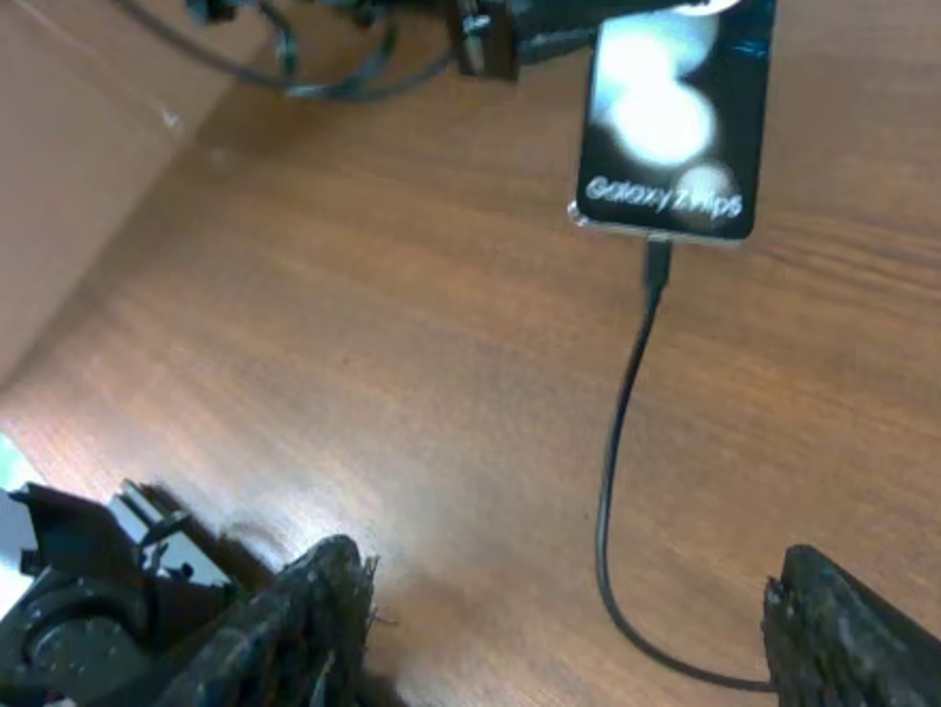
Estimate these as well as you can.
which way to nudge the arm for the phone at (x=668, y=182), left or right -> right
